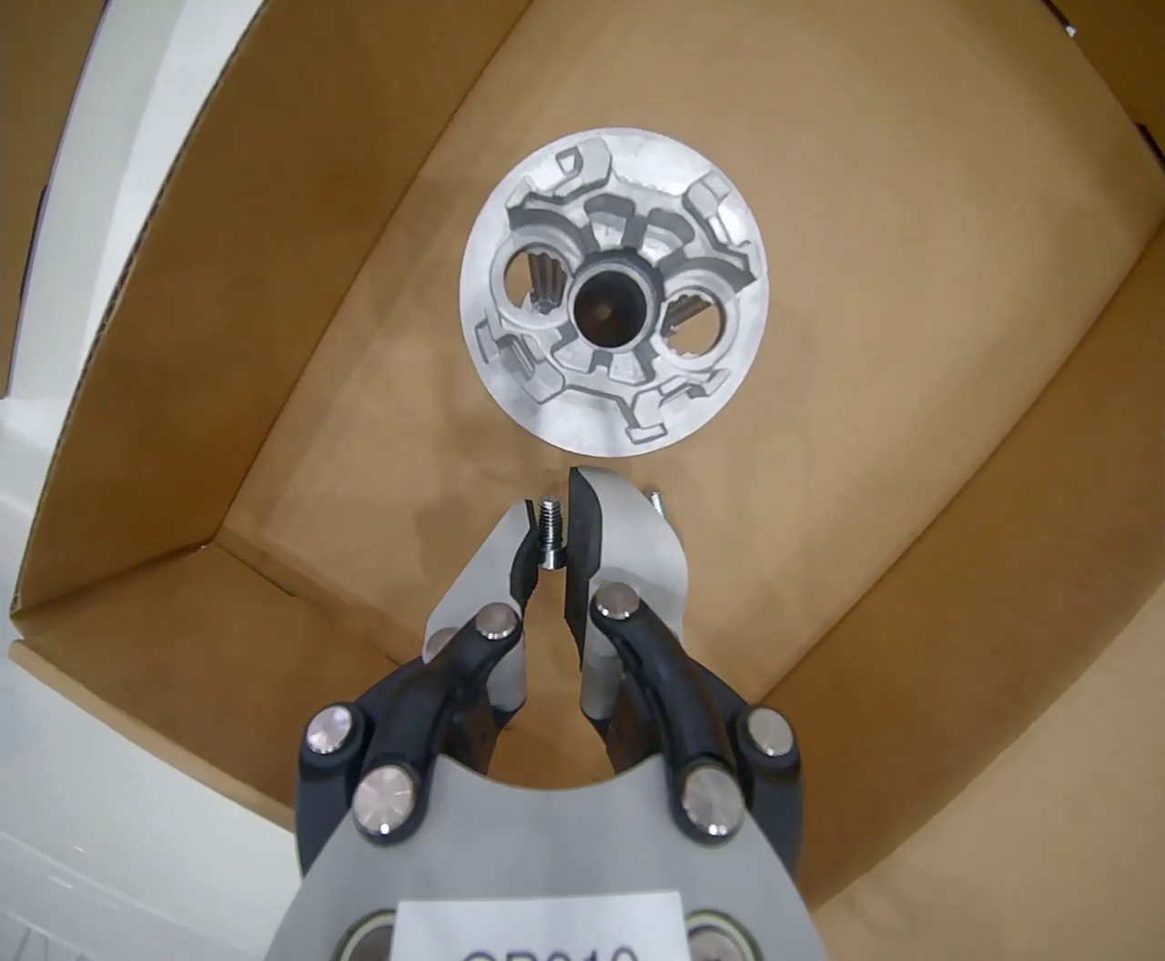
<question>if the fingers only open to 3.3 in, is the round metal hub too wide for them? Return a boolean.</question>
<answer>False</answer>
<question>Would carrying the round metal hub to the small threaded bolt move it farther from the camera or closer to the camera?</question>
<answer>farther</answer>
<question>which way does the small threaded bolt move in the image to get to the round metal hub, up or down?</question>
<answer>up</answer>
